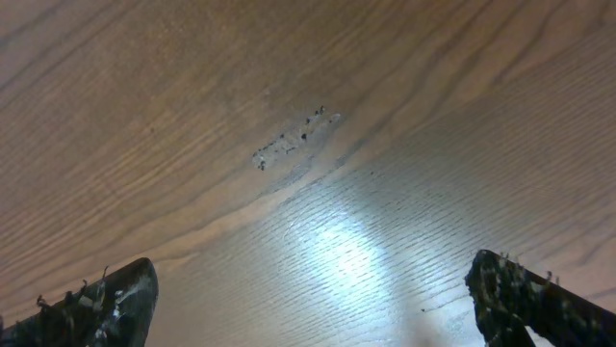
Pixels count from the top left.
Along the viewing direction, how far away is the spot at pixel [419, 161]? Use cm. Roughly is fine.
In this image, the depth of the spot at pixel [419, 161] is roughly 25 centimetres.
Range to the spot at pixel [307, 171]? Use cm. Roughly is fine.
The camera sees the spot at pixel [307, 171] at a depth of 26 centimetres.
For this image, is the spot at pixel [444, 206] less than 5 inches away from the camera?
No
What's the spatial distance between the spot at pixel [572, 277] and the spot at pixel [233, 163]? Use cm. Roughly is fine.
Measured point to point, the spot at pixel [572, 277] and the spot at pixel [233, 163] are 32 centimetres apart.
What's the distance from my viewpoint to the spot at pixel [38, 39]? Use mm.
The distance from the camera to the spot at pixel [38, 39] is 239 millimetres.
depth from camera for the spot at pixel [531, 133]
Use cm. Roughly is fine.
The spot at pixel [531, 133] appears at a camera distance of 24 centimetres.
